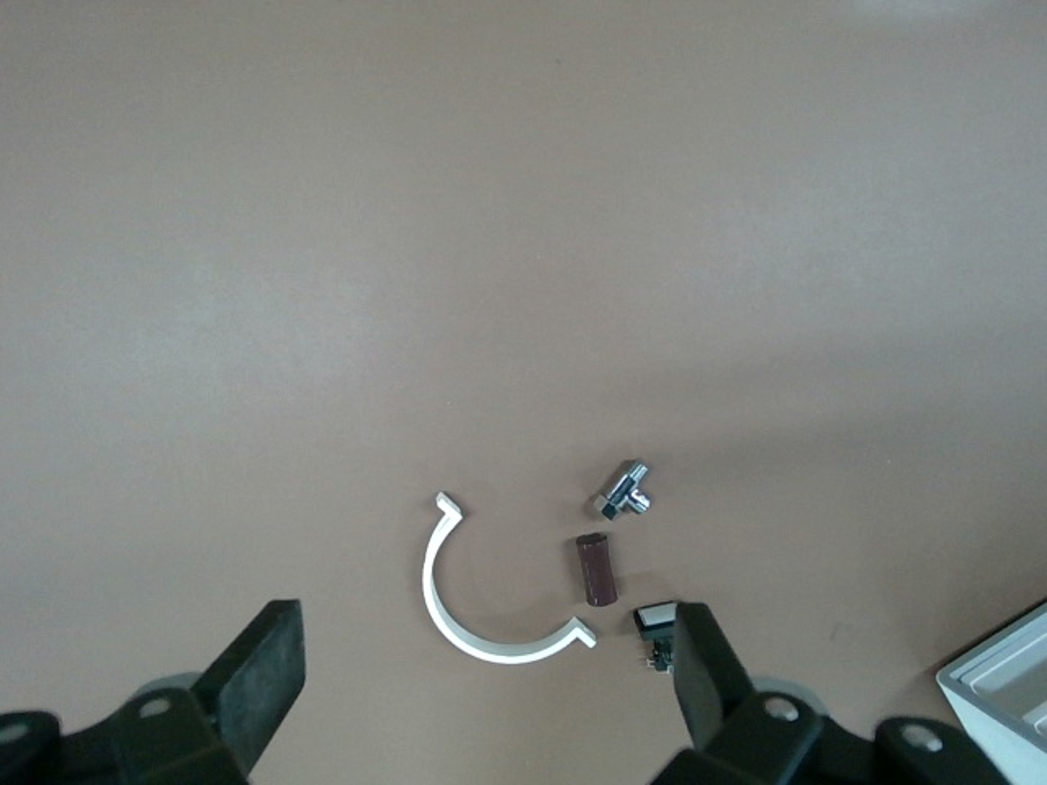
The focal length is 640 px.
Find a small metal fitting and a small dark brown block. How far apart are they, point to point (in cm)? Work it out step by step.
Small metal fitting: pixel (627, 491), depth ≈ 57.7 cm
Small dark brown block: pixel (596, 569), depth ≈ 57.6 cm
Gap across the image ≈ 7.7 cm
Depth gap = 57.7 − 57.6 = 0.1 cm
Straight-line distance = √(gap across the image² + depth gap²) = √(7.7² + 0.1²) = 7.7 cm
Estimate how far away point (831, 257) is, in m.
0.592
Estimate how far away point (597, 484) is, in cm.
59.5
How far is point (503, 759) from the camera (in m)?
0.611
